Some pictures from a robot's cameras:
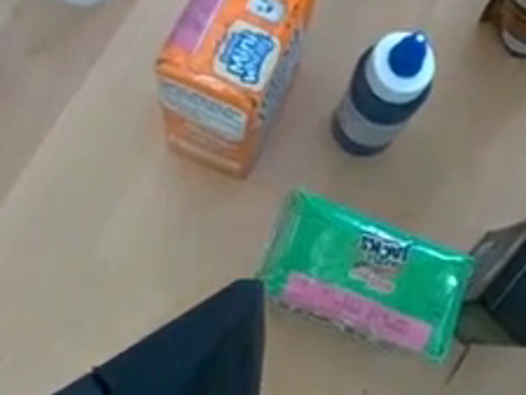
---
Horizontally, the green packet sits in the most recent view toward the right.
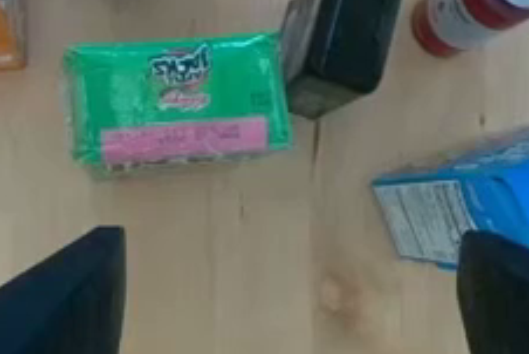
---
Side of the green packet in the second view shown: left.
